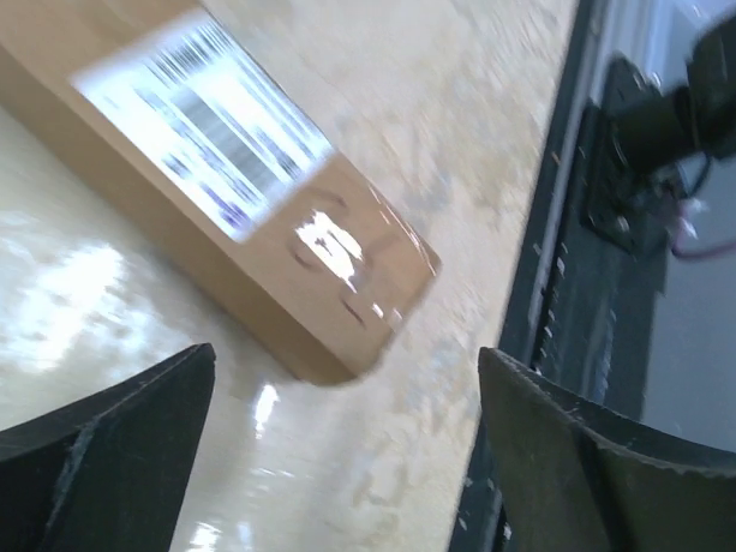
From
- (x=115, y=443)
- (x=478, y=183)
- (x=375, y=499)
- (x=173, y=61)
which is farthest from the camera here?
(x=478, y=183)

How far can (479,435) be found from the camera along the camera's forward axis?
0.985ft

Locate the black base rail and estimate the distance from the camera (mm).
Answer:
(603, 228), 386 mm

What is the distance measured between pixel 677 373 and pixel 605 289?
4.22 inches

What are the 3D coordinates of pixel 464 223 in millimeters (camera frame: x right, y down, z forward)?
(68, -37, 330)

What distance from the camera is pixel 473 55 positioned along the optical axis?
370mm

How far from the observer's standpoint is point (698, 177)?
451 mm

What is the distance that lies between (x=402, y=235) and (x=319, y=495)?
0.468ft

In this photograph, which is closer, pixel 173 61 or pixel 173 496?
pixel 173 496

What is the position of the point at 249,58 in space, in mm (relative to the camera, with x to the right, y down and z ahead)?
(-50, -92, 196)

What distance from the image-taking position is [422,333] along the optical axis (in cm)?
29.5

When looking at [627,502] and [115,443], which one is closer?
[627,502]

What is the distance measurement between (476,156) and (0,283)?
296 millimetres

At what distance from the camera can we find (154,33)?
179 mm

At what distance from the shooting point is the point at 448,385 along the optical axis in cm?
29.6

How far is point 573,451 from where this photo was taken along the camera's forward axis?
0.082m

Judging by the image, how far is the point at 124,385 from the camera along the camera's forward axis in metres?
0.106

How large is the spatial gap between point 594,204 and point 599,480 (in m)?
0.361
